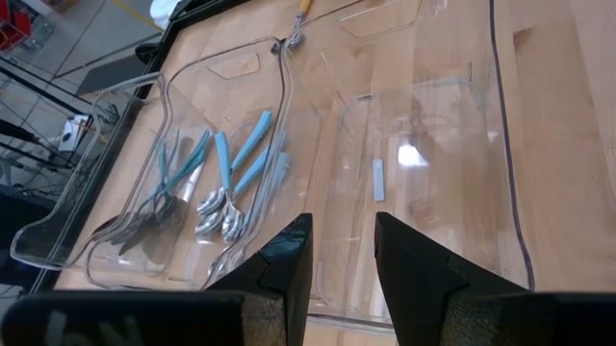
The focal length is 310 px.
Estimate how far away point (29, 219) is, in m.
2.138
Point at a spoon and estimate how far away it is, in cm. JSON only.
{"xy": [213, 201], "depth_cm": 38.8}
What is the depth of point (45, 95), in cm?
279.0
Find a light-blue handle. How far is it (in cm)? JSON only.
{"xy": [262, 128], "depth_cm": 40.5}
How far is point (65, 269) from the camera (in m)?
0.496
